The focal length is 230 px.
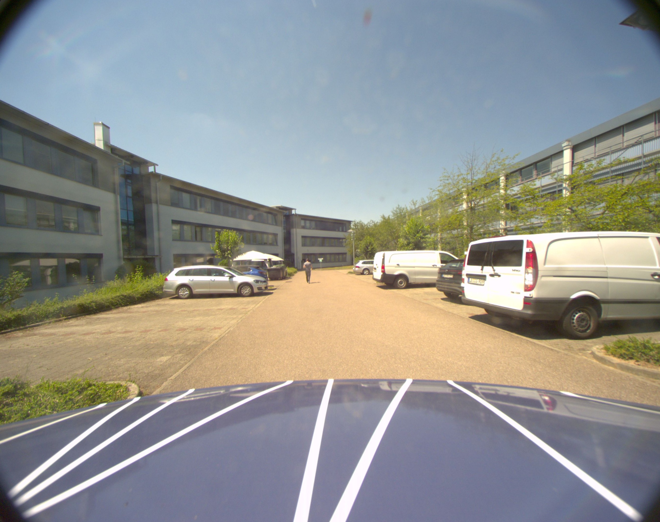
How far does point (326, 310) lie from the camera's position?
25.5ft

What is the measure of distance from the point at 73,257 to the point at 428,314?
20.0 m

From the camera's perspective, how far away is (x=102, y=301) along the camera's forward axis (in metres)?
7.97

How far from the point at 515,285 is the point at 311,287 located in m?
11.4

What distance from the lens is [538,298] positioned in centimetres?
384

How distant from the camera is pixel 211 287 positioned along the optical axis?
10252 mm

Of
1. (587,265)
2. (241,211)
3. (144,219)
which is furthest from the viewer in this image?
(241,211)

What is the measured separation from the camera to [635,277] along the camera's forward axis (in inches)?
158

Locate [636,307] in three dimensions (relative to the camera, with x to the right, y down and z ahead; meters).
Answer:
(5.27, 0.76, 4.00)

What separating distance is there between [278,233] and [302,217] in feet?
22.0

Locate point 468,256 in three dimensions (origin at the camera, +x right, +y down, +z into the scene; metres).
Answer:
(3.18, -0.16, 5.36)

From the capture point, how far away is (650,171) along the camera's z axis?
7729 millimetres

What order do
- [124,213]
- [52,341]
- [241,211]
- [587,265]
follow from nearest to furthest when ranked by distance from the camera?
[587,265] < [52,341] < [124,213] < [241,211]

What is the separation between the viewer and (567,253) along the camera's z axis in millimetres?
3987

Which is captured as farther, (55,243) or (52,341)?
(55,243)

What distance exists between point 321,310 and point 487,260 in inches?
193

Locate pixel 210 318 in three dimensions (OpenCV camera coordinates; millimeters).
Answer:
(-3773, 1698, 7229)

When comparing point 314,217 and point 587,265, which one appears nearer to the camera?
point 587,265

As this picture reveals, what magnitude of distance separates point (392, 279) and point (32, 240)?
18.8 m

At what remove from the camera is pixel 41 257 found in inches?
493

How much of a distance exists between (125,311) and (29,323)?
245 cm

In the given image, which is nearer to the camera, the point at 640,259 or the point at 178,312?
the point at 640,259

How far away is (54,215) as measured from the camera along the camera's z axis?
14.7m
